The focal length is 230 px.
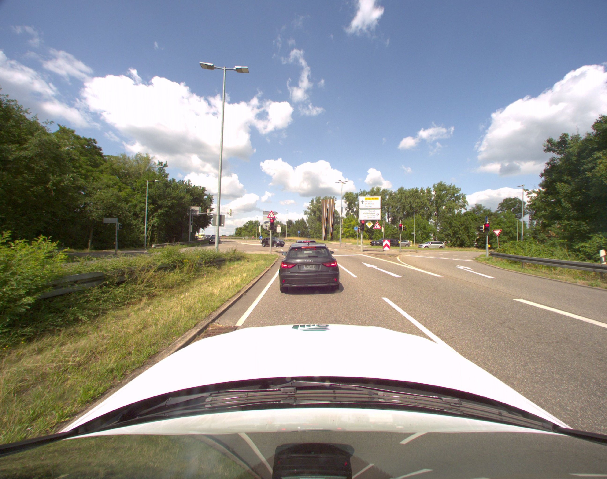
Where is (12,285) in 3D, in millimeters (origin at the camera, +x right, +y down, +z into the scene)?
(-3792, 596, 2913)

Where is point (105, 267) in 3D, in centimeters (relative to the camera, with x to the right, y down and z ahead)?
(-399, 58, 447)

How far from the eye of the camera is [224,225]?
11.7m

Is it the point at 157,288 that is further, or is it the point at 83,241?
the point at 83,241

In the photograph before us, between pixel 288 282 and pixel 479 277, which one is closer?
pixel 288 282

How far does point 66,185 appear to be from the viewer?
15011mm

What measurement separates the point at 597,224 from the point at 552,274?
43.2 ft

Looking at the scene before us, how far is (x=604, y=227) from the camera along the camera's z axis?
17021mm

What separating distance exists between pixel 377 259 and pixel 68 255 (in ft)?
48.7

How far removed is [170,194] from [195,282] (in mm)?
31782

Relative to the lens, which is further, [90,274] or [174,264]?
[174,264]

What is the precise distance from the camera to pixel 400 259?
15.3m

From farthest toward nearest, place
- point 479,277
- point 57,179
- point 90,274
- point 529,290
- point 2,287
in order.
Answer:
point 57,179 → point 479,277 → point 529,290 → point 90,274 → point 2,287

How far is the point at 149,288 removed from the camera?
508 cm

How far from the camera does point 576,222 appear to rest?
1732 cm

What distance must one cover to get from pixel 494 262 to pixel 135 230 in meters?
39.5

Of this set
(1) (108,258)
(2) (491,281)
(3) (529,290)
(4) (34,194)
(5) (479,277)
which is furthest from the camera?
(4) (34,194)

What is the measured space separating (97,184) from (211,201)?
106 feet

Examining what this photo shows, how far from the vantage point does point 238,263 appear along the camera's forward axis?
11462 millimetres

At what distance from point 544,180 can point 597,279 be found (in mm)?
19387

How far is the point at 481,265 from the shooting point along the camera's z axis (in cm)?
1393

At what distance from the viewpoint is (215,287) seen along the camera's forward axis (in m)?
6.28

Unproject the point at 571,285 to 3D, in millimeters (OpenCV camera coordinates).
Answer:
(9130, 1628, 7845)
